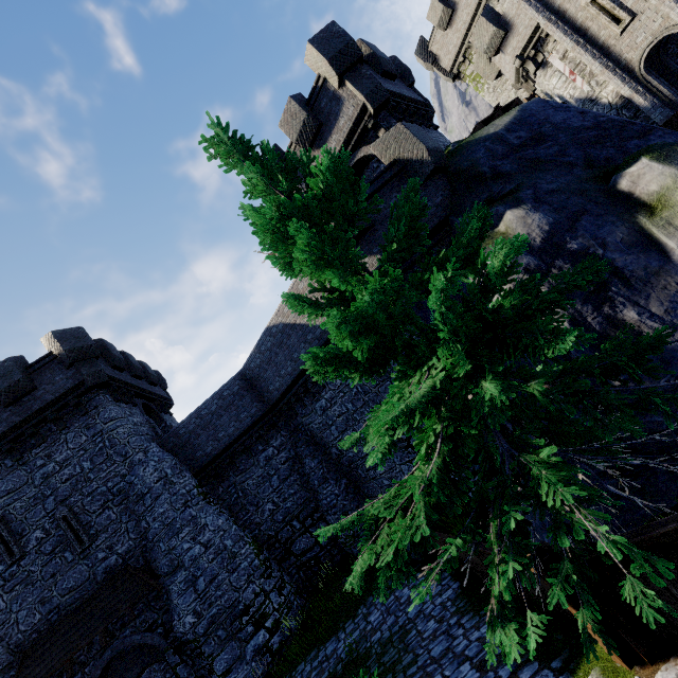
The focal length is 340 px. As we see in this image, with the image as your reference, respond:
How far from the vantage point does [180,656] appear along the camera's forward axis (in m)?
13.7

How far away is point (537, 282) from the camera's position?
20.0 ft

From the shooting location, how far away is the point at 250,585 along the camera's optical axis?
14070 millimetres

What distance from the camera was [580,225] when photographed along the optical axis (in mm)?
8023

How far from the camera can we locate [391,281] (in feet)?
15.0

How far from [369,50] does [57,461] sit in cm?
2268

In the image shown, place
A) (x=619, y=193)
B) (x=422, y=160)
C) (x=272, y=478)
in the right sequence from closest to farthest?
(x=619, y=193) < (x=422, y=160) < (x=272, y=478)

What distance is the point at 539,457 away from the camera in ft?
13.9

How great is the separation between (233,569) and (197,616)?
6.34 ft

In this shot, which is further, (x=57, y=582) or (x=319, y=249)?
(x=57, y=582)

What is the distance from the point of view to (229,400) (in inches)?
703

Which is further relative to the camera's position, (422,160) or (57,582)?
(57,582)

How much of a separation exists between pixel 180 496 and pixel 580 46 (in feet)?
97.2

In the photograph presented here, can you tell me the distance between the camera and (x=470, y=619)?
7.03 meters

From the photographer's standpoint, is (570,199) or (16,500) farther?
(16,500)

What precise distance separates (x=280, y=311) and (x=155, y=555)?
11.6m

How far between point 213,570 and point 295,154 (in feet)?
51.2

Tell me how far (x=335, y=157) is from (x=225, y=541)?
51.1 ft

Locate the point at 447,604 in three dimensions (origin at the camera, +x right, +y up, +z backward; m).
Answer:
(2.69, -6.56, -8.38)

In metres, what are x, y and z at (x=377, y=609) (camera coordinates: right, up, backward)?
(1.24, -8.71, -10.91)

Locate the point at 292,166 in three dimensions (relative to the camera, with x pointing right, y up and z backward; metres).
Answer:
(-0.92, 3.43, -6.75)

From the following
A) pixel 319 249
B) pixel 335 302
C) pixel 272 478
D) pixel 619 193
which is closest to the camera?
pixel 319 249

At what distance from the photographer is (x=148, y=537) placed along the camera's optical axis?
14.6 m
